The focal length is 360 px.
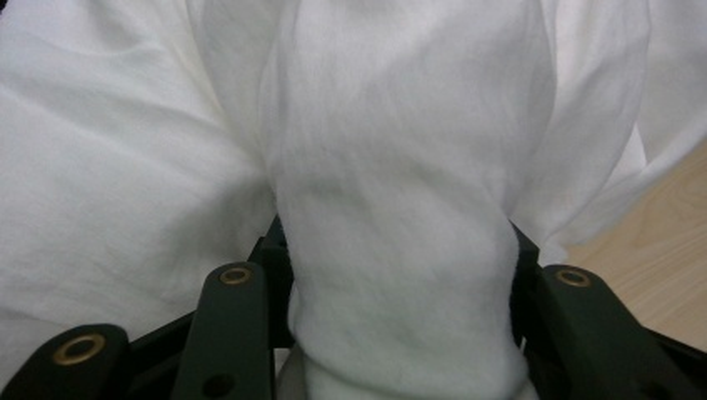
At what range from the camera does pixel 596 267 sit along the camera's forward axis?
291mm
